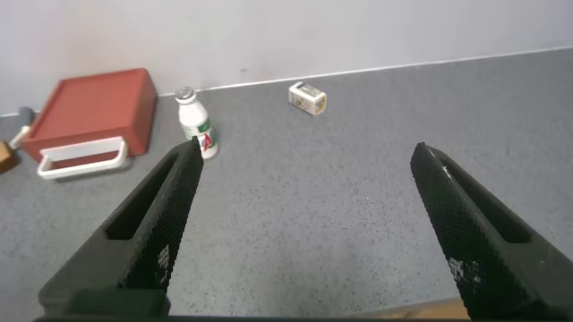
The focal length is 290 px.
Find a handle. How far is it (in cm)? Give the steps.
Position in the image: (92, 148)
Endpoints: (38, 166), (127, 150)
Apparent size = √((127 − 38)² + (166 − 150)²) = 90 px
True size ≈ 15.7 cm
Depth = focal length × true size / apparent size = 290 × 15.7 / 90 = 50.6 cm
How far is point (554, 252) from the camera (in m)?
0.073
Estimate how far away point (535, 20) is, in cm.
70.6
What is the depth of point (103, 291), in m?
0.063
